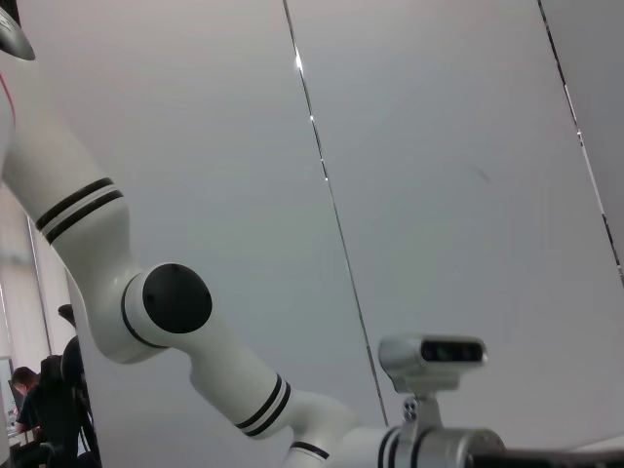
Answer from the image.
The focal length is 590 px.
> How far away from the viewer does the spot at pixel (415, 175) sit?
91.6cm
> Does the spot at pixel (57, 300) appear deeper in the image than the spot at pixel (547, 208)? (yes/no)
yes
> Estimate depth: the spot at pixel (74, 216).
48.1cm
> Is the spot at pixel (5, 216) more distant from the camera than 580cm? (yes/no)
no
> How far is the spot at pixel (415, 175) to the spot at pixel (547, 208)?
21.4cm
